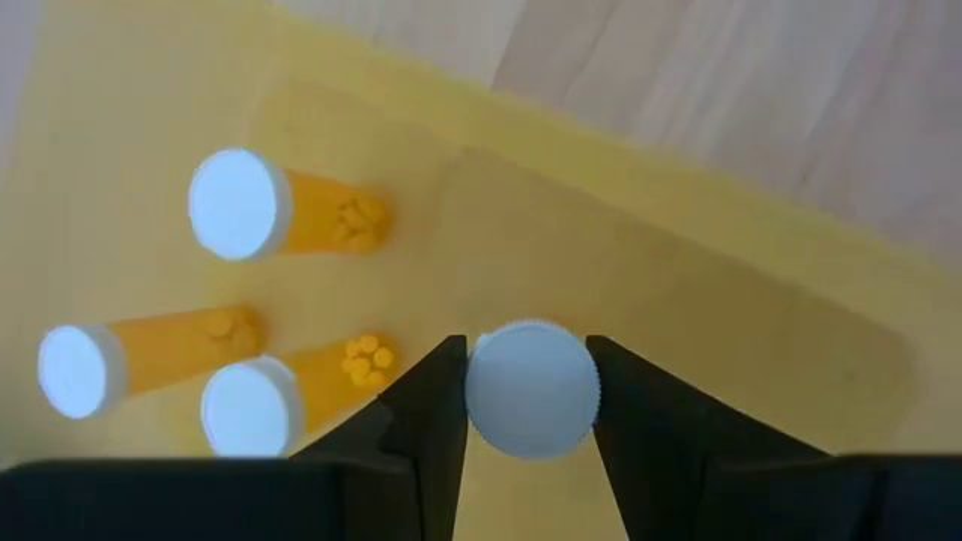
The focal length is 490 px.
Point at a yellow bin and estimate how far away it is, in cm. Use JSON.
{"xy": [677, 286], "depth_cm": 14.9}
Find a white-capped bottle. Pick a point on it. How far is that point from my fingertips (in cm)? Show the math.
Where the fingertips would meet: pixel (530, 359), depth ≈ 11.0 cm
White-capped bottle: pixel (529, 389), depth ≈ 9.2 cm
Ahead = object depth - fingertip depth = 9.2 - 11.0 = -1.8 cm
Right of the fingertips ≈ -0.2 cm
Down from the fingertips ≈ 0.3 cm
Straight-line distance = √(ahead² + right² + down²) = √((-1.8)² + (-0.2)² + 0.3²) = 1.8 cm
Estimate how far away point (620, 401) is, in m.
0.084
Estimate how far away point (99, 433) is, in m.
0.219
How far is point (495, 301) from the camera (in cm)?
16.5
